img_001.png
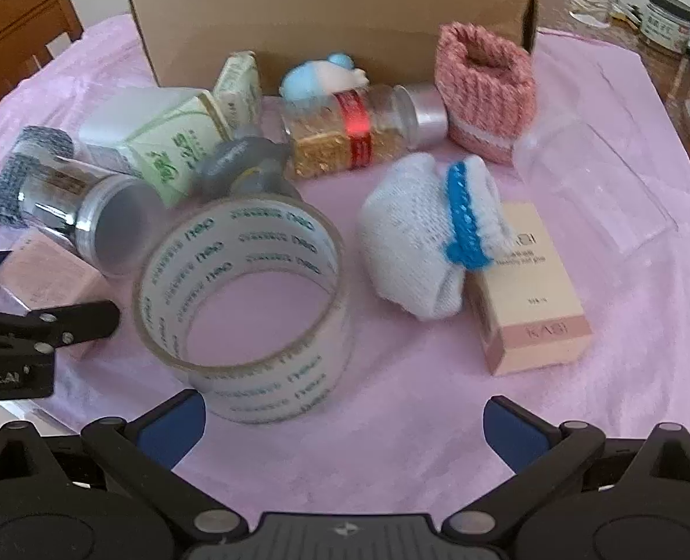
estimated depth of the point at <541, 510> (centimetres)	5.4
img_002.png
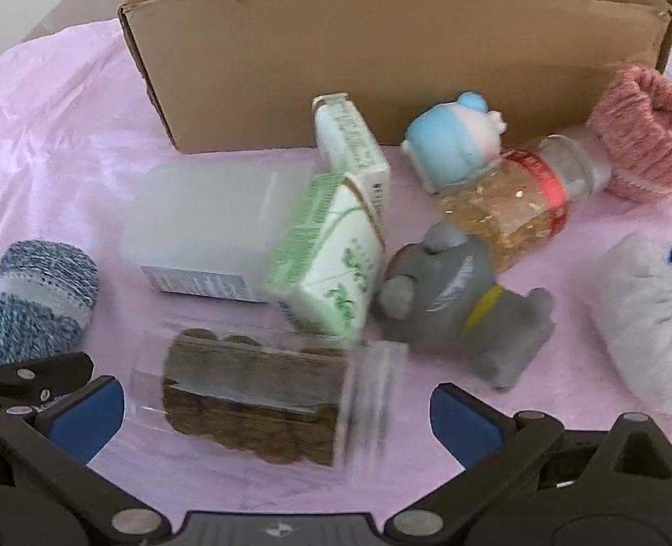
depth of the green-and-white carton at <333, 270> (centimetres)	17.0
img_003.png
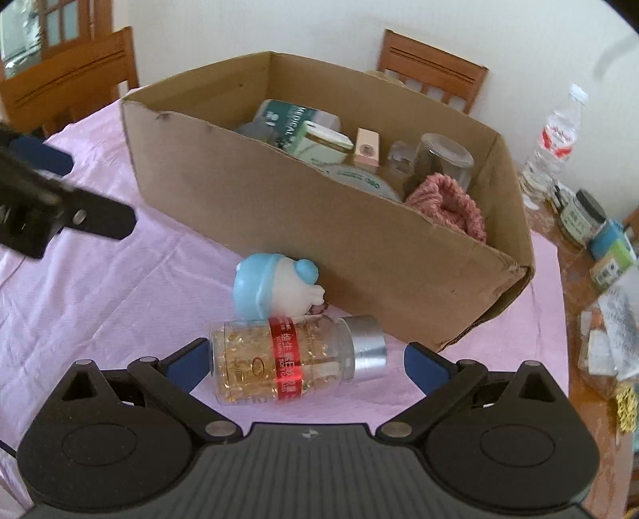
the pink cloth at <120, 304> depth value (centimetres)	18.0
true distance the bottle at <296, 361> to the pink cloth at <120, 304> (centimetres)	13.7
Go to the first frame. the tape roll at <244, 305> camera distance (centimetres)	19.5
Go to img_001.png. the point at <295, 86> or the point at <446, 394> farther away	point at <295, 86>
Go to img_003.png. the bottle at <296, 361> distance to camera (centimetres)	13.6
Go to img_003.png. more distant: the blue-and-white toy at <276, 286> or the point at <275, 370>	blue-and-white toy at <276, 286>
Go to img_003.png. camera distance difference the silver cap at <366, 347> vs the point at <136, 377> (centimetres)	7.6
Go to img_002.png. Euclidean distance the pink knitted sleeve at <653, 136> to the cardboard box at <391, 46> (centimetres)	12.9
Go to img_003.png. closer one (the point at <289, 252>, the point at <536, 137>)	point at <289, 252>
